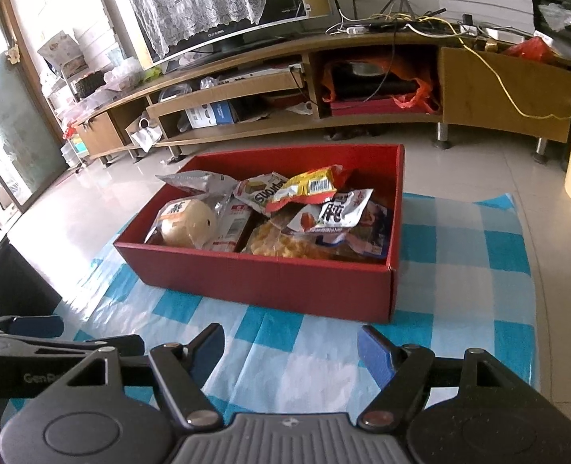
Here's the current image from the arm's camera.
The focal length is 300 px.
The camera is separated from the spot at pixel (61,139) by 82.1 in.
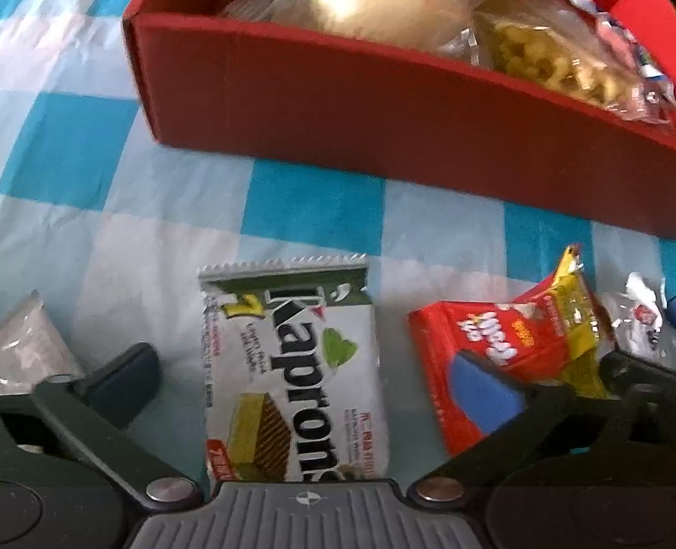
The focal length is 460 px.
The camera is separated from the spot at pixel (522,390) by 4.0 in.
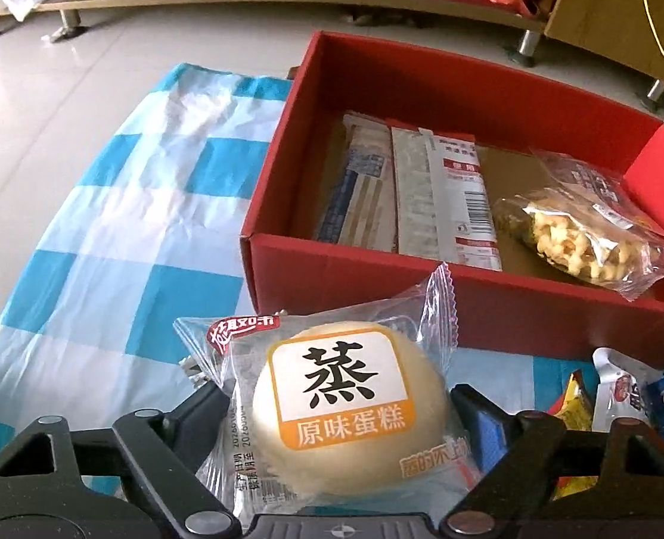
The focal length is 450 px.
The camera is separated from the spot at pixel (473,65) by 10.7 in.
